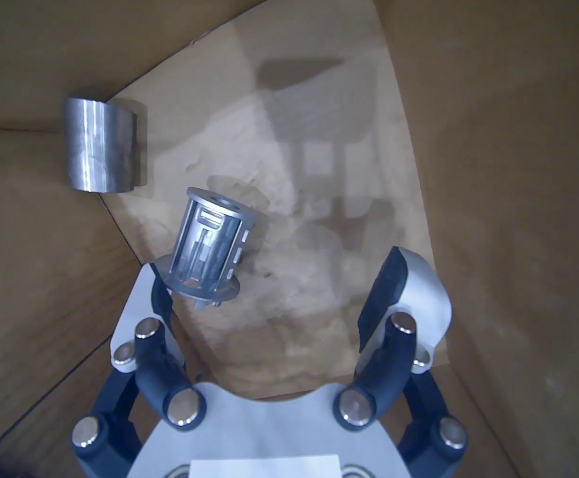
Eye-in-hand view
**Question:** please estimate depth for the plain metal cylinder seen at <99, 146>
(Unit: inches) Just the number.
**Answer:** 5.1

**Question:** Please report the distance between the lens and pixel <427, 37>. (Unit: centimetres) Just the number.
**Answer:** 9.0

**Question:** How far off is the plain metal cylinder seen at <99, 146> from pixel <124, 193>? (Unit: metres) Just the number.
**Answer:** 0.048

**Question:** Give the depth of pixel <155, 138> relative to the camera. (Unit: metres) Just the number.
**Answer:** 0.155

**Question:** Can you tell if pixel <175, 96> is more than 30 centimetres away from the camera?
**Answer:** no

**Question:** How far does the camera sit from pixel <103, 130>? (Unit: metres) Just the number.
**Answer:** 0.128

